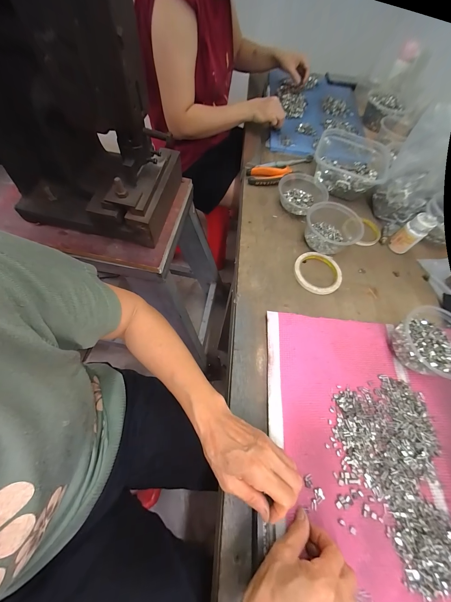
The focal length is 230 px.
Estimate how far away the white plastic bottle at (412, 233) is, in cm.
50.2
